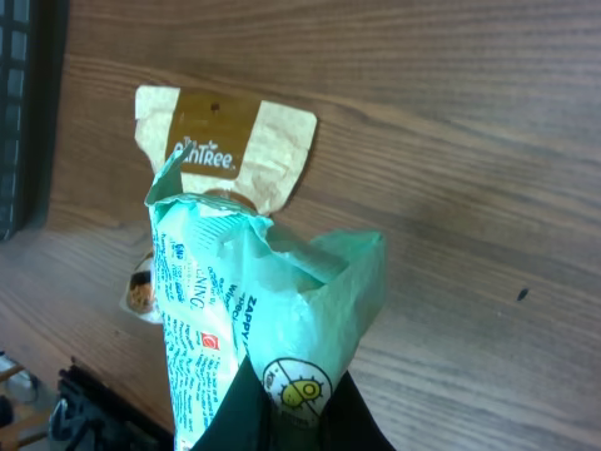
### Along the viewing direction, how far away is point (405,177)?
Somewhere near 0.285 meters.

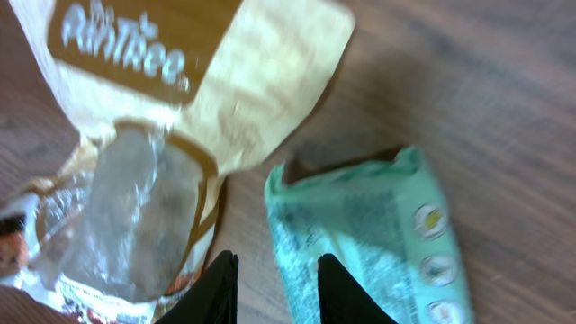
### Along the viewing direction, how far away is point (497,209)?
Somewhere near 0.118 meters.

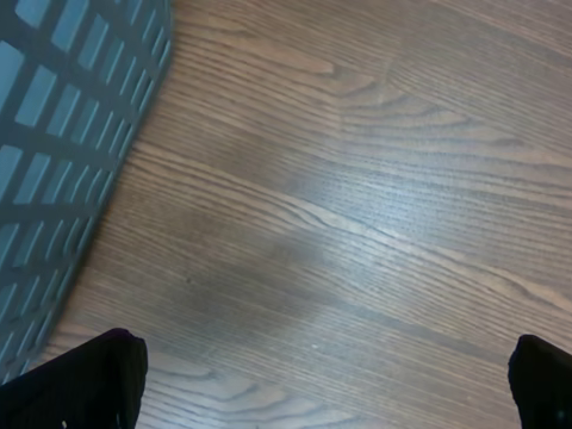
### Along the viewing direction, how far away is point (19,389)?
Somewhere near 0.068 meters.

